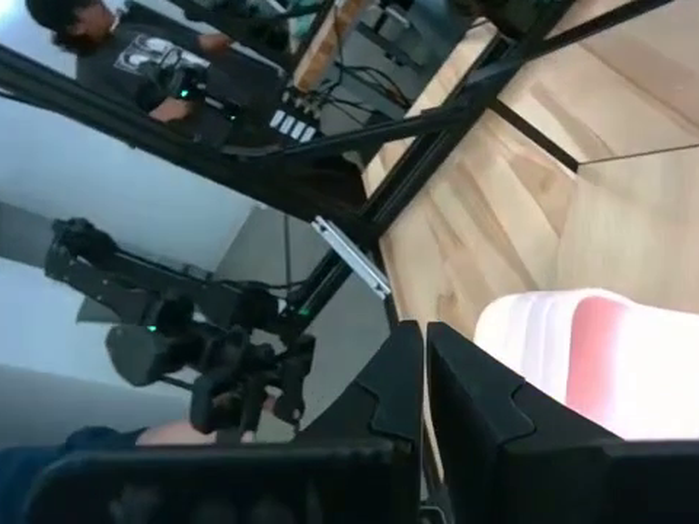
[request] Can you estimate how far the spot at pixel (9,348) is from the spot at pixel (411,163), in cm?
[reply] 364.6 cm
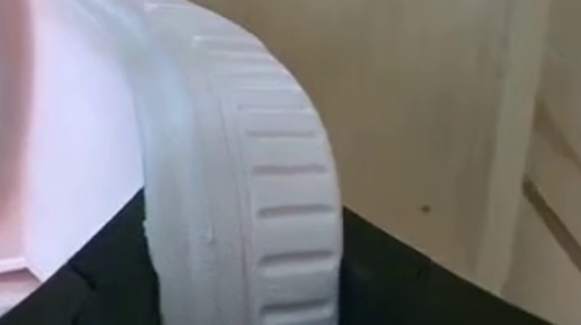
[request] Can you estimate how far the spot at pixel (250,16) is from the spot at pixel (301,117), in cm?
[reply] 6.2 cm
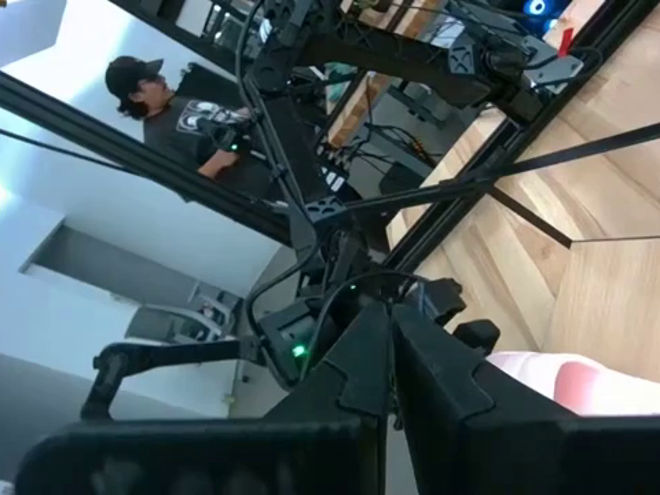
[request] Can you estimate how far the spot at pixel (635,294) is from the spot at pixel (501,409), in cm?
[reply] 37.2 cm
